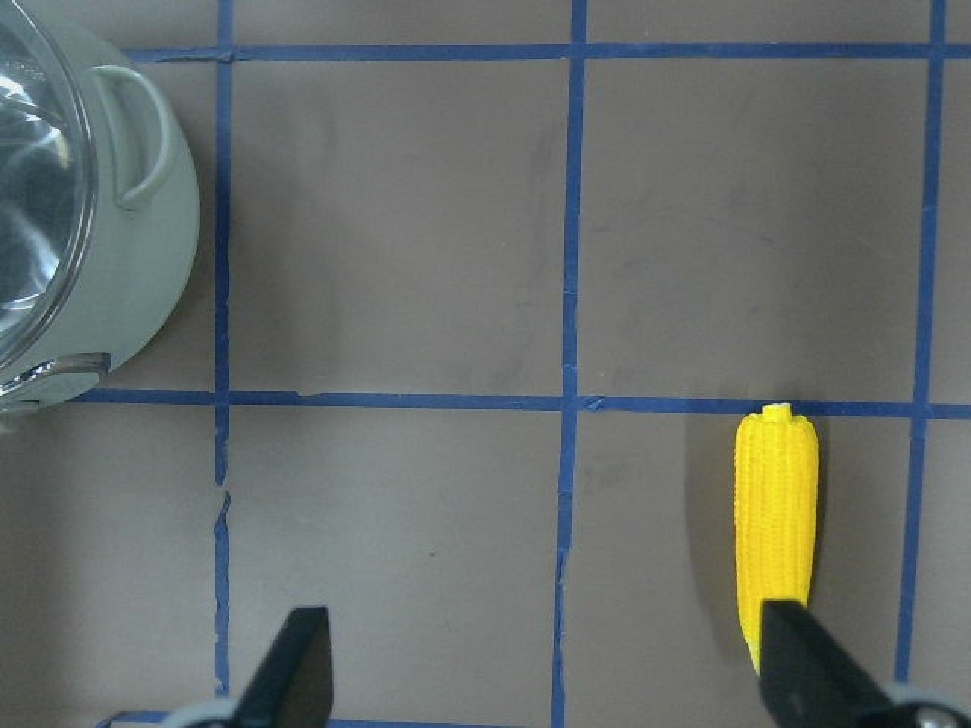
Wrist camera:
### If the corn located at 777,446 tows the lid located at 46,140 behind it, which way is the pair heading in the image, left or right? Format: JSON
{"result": "right"}

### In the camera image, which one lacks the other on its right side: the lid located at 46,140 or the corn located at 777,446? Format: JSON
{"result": "the corn"}

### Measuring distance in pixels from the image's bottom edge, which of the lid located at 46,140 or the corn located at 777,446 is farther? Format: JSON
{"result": "the lid"}

